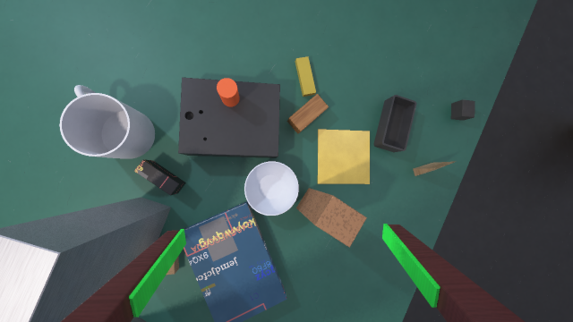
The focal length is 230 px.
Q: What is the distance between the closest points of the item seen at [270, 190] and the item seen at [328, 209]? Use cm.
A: 1.7 cm
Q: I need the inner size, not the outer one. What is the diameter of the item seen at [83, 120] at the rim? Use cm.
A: 8.4 cm
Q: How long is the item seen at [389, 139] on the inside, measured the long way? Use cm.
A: 9.3 cm
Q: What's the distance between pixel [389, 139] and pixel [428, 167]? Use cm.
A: 8.8 cm
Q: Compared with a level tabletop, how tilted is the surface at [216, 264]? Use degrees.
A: 0°
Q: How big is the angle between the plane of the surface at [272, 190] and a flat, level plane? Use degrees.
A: 0°
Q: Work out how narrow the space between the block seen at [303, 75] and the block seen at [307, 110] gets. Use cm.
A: 0.6 cm
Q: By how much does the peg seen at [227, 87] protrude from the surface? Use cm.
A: 4.7 cm
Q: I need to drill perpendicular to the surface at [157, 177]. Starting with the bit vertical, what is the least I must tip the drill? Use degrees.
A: 0°
